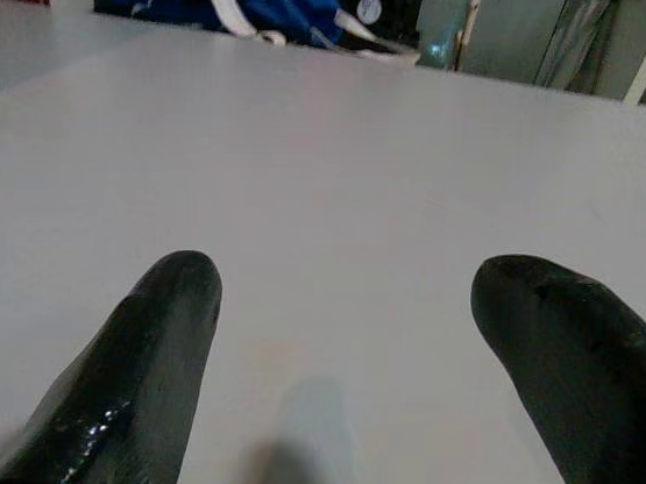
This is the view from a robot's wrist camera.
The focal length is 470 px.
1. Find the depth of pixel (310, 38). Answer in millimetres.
about 768 millimetres
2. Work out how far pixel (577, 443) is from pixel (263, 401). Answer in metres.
about 0.086 metres
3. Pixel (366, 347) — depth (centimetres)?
about 16.0 centimetres
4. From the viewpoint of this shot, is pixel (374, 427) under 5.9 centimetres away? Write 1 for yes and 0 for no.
0
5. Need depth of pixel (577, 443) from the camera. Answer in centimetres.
about 7.4 centimetres
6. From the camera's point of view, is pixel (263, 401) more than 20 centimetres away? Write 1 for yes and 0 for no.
0
